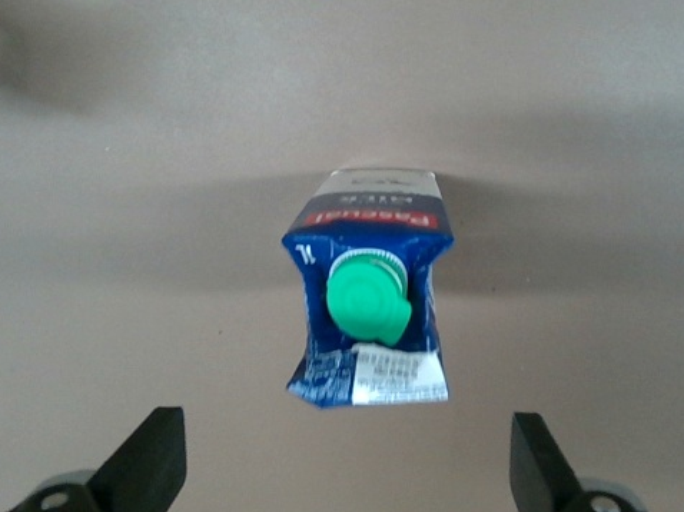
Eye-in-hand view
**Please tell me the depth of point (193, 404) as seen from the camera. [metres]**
Somewhere near 0.469 metres.

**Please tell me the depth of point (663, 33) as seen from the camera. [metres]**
Somewhere near 0.353 metres.

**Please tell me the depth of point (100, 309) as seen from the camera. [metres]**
Somewhere near 0.453 metres.

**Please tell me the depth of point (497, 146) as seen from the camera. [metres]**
Somewhere near 0.386 metres.

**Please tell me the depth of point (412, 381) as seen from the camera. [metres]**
Somewhere near 0.222 metres.

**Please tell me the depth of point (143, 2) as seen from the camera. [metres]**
Somewhere near 0.383 metres.

